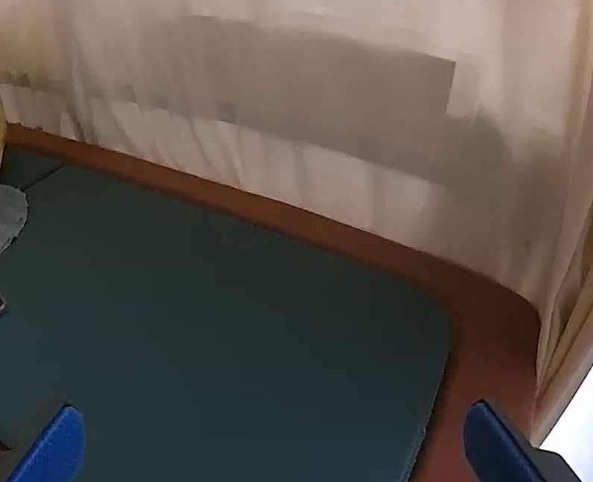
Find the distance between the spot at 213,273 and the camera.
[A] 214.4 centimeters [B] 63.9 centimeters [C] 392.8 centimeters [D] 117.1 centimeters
[B]
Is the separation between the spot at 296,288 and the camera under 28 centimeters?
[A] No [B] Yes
[A]
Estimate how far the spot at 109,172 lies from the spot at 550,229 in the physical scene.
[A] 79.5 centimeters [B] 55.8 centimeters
[A]
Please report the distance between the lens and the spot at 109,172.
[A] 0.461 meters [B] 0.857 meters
[B]
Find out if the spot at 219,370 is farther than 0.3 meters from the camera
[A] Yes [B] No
[A]
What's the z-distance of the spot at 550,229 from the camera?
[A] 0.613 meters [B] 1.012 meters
[A]
